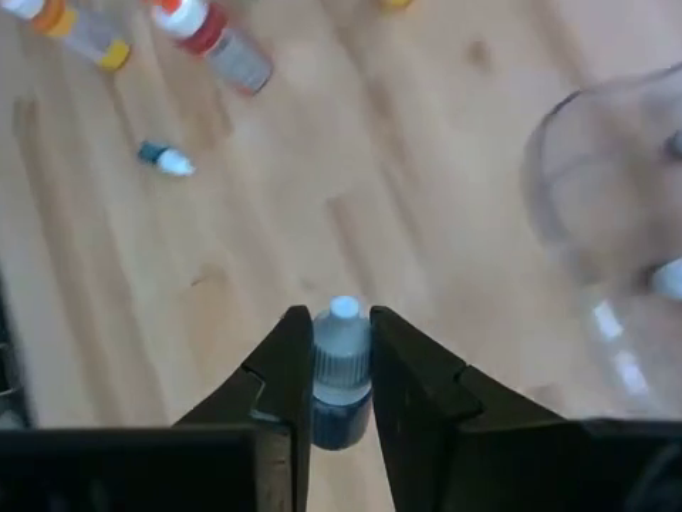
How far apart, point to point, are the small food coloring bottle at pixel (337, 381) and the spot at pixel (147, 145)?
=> roughly 0.308m
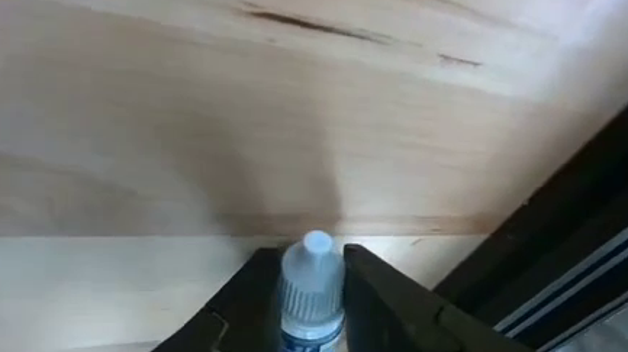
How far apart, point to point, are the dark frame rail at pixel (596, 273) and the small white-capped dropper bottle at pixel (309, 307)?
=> roughly 0.093m
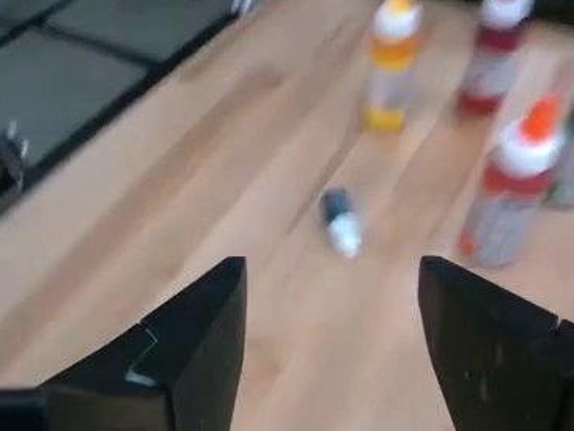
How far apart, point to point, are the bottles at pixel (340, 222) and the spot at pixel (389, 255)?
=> roughly 0.038m
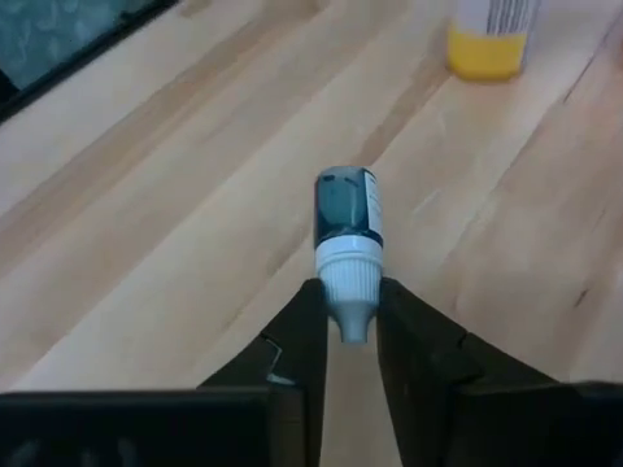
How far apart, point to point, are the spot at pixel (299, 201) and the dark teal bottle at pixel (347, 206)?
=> roughly 0.055m
